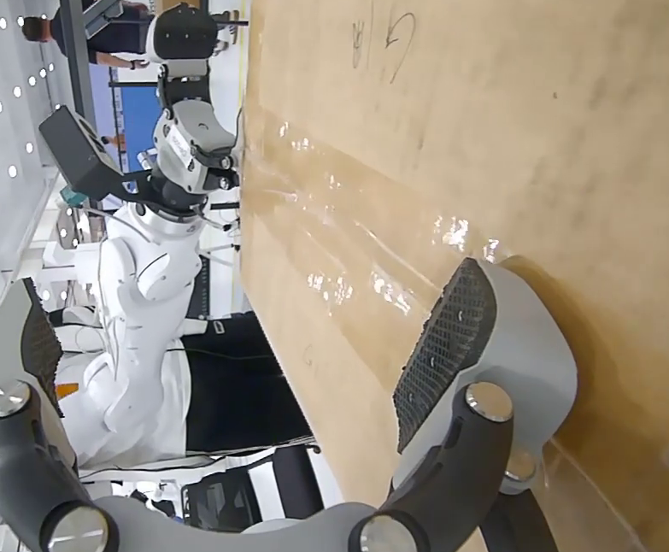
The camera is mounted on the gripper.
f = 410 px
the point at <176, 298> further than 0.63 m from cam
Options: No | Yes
No
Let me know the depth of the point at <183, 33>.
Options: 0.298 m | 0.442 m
0.298 m
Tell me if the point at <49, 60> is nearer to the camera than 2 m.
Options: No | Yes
No
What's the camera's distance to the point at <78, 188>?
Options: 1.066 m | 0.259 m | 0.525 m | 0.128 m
0.259 m
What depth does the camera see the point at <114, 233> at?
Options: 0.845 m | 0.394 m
0.394 m
